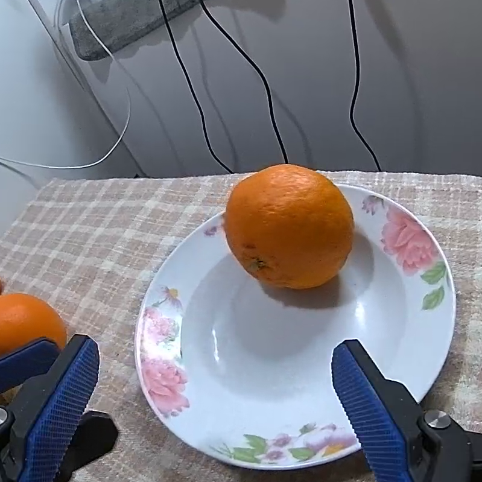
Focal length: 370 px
> Starting at the large orange seen at (289, 227) in the picture, would you move down or up to reach the white flowered plate seen at (271, 347)?
down
> Looking at this image, is the large orange seen at (289, 227) narrow enough for a gripper whose fingers open to 0.1m? Answer yes or no.
yes
